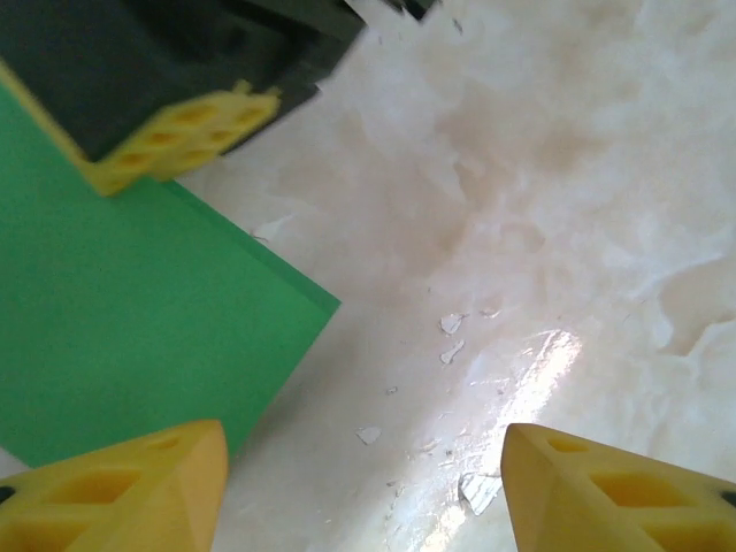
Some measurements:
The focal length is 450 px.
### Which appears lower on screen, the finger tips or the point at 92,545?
In the image, the point at 92,545 appears lower than the finger tips.

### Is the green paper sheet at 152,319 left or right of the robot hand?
Left, as far as I can tell.

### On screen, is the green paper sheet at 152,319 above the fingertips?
Yes.

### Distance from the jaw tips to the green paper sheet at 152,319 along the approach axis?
Estimated 1.5 in.

